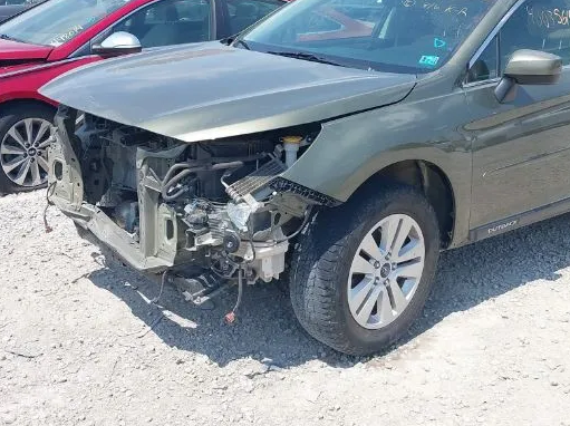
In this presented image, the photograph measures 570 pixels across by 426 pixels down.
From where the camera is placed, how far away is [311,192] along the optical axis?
3264mm

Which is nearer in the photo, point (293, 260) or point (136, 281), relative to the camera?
point (293, 260)

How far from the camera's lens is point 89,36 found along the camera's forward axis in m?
6.07

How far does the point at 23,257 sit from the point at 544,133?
319 cm

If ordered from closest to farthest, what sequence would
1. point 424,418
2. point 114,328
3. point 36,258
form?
point 424,418
point 114,328
point 36,258

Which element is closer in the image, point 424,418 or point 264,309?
point 424,418

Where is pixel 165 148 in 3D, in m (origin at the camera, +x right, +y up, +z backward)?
(-0.55, 0.30, -3.56)

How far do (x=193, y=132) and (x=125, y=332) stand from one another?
1.31 m

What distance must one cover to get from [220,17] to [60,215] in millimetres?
2257

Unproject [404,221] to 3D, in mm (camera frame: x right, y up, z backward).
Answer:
(568, -40, -3628)

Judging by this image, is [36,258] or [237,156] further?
[36,258]

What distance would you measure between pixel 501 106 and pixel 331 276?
1336 mm

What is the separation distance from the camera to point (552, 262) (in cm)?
496

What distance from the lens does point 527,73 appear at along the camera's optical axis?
12.1 ft

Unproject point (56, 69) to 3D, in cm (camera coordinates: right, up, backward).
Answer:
(-173, 109, -590)

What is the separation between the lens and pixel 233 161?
3.39 metres

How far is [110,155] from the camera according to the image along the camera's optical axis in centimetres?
407

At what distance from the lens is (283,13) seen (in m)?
4.93

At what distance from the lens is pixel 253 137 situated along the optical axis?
336 cm

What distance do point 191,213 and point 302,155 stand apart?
0.54m

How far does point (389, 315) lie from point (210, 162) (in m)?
1.16

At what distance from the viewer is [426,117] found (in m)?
3.61

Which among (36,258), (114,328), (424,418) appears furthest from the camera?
(36,258)
